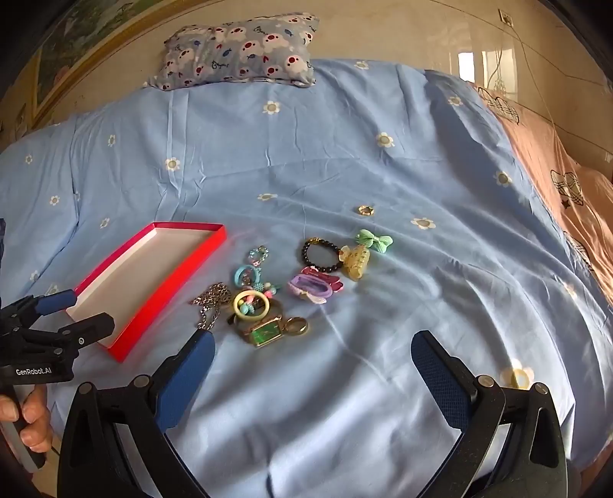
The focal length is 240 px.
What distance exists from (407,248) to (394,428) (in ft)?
1.013

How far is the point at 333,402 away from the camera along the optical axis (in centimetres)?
17.2

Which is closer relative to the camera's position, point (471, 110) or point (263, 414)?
point (263, 414)

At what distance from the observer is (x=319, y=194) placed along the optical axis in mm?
568

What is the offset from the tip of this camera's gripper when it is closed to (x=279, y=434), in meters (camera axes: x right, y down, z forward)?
(-0.026, 0.096, 0.017)

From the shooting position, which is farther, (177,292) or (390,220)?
(390,220)

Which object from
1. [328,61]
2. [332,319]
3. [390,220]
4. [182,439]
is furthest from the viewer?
[328,61]

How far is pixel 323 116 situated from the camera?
58.6 cm

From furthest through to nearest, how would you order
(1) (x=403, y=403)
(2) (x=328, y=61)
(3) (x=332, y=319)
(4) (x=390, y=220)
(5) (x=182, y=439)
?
(2) (x=328, y=61)
(4) (x=390, y=220)
(3) (x=332, y=319)
(1) (x=403, y=403)
(5) (x=182, y=439)

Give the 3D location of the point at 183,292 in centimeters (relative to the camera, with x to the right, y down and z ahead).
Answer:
(-19.4, 4.5, 31.8)

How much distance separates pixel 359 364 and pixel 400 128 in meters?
0.674

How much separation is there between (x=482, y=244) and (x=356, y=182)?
34.8 cm

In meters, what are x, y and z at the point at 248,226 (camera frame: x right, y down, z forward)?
(-0.138, -0.081, 0.504)

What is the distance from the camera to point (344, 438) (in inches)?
5.66

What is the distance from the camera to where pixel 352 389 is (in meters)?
0.182

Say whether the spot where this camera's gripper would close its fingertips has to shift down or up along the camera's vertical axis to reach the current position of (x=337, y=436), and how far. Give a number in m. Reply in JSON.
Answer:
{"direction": "down", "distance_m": 0.097}

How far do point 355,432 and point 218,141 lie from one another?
0.720m

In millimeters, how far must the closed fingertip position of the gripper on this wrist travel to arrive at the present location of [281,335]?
129

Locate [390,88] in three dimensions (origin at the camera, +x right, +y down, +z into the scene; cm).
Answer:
(26.0, -57.2, 58.6)

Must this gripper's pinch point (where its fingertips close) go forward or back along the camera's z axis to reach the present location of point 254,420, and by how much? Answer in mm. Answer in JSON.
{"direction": "forward", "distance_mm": 26}

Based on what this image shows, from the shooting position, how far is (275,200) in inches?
22.56

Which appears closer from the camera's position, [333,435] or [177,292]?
[333,435]

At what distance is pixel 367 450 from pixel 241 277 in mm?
280

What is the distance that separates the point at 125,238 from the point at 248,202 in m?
0.375

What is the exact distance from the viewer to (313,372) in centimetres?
20.6

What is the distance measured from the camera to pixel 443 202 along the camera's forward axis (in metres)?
0.532

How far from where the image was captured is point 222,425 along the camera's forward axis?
0.482 ft
